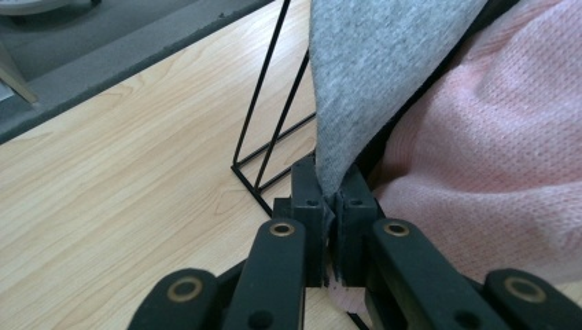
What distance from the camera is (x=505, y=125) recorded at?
81mm

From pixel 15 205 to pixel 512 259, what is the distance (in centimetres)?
31.9

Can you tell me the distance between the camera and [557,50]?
77 mm

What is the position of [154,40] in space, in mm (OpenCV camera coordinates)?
(-575, -524, 1251)

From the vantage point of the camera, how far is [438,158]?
0.099 meters

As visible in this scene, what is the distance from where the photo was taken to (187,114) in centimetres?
27.9

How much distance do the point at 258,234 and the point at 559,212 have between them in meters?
0.069

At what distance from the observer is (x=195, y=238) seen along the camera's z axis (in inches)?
8.57

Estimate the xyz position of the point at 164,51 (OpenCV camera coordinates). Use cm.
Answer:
(-51.8, -46.3, 121.6)

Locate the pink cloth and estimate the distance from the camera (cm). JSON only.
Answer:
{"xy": [494, 171], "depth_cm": 8.1}

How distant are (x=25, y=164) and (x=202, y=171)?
157mm

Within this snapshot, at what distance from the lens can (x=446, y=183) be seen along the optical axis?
96mm

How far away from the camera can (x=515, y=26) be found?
0.088 meters

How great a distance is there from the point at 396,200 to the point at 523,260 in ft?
0.131

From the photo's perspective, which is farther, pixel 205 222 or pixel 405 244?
pixel 205 222

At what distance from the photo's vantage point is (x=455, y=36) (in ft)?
0.283

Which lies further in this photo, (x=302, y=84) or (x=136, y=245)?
(x=302, y=84)

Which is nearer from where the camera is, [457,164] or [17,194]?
[457,164]
